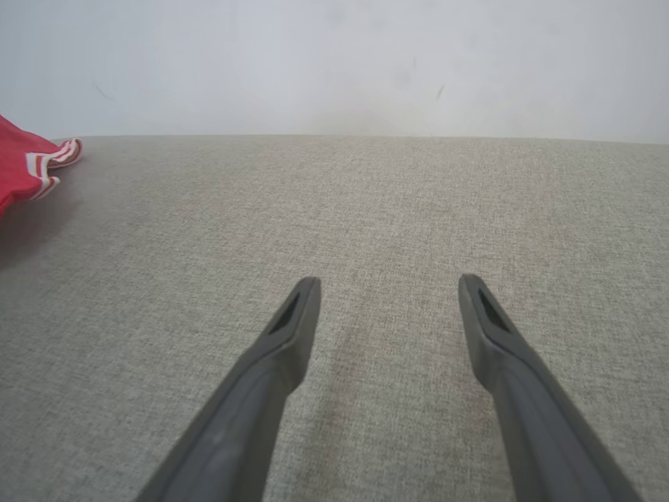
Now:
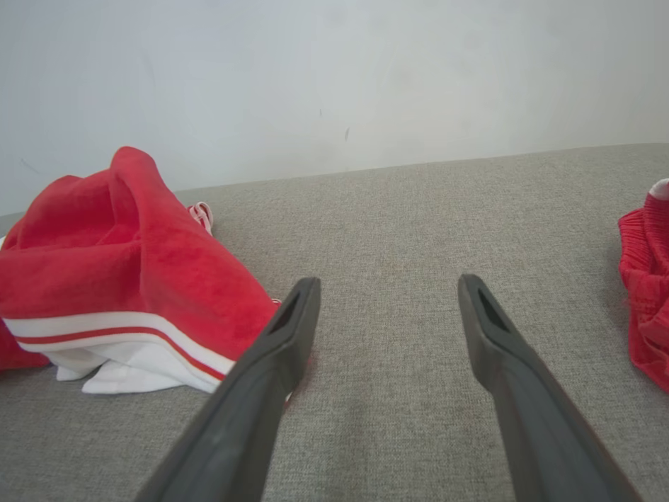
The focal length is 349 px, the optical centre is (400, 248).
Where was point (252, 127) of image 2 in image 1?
[333, 73]
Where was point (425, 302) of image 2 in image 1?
[591, 357]
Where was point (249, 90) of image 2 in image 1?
[336, 28]
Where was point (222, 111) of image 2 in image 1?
[303, 50]
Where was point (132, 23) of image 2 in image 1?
out of view
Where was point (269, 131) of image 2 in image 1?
[351, 79]
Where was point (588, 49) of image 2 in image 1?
out of view
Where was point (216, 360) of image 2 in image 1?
hidden
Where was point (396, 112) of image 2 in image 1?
[505, 72]
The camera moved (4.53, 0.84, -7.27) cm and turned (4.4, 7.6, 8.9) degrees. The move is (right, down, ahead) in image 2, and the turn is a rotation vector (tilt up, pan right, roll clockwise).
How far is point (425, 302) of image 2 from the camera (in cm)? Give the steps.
In image 1: (591, 357)
Lens distortion: small
Corrected for the turn = (591, 357) rotated by (-4.4, -7.6, -8.9) degrees = (554, 353)
Shift in x = 554 − 425 = 129 px
Pixels from centre = 554 − 400 = 154 px
Depth = (focal length × move right − pixels from centre × move ahead) / shift = (349 × 4.53 − 154 × (-7.27)) / 129 = (1580.97 − (-1119.58)) / 129 = 2700.55 / 129 = 20.9 cm
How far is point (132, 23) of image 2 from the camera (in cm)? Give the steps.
In image 1: out of view, so can't triangulate
Depth by eye ≈ 46.5 cm
